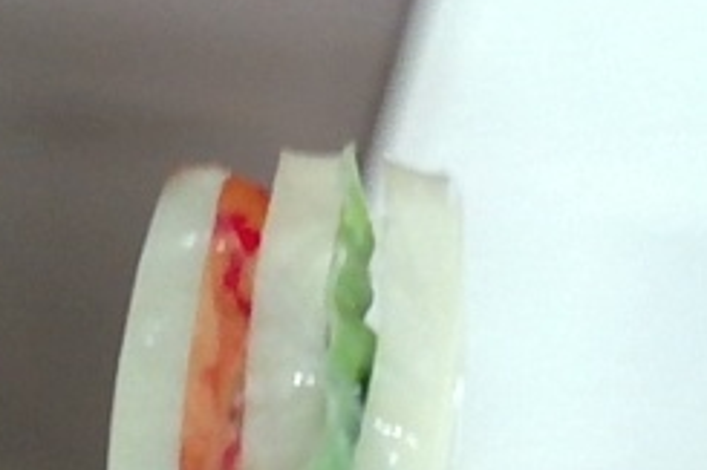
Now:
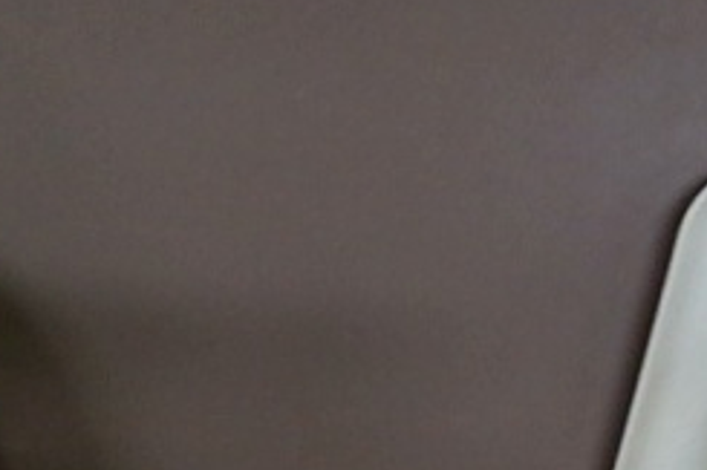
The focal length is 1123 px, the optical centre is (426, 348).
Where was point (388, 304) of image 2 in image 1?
out of view
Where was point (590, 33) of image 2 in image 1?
out of view
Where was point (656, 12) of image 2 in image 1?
out of view
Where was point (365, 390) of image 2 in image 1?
[85, 62]
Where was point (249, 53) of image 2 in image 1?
out of view
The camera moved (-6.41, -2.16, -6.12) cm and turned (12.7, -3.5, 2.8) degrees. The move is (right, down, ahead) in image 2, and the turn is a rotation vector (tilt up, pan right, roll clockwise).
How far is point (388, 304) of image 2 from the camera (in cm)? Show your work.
In image 1: out of view, so can't triangulate
Depth by eye ≈ 42.6 cm
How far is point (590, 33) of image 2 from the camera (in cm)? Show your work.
In image 1: out of view, so can't triangulate
Depth by eye ≈ 41.3 cm
